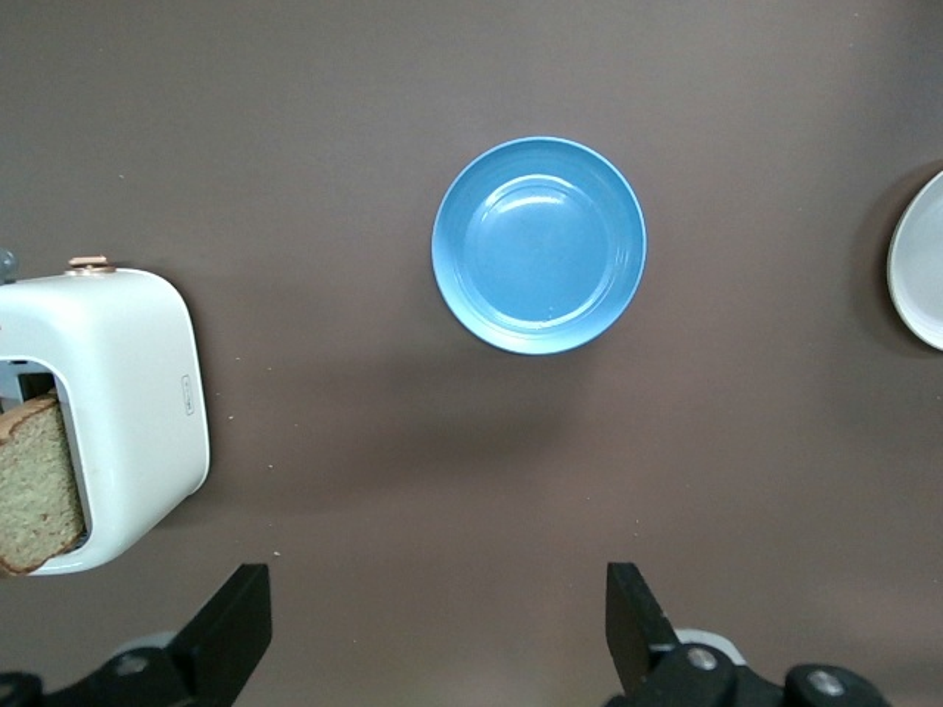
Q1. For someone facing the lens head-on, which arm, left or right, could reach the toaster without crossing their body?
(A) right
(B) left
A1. A

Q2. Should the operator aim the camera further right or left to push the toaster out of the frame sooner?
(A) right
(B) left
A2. A

